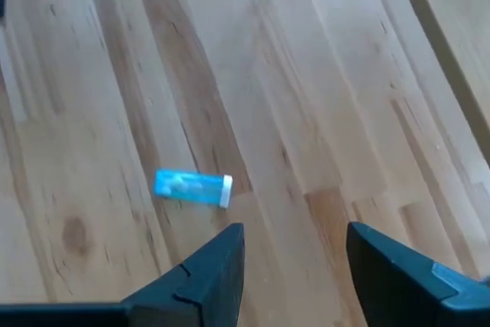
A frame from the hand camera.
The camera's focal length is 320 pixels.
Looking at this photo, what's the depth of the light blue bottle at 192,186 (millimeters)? 273 millimeters.
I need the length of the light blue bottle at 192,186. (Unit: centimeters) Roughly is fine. 6 centimeters.
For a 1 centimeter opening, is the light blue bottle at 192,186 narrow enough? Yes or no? No.
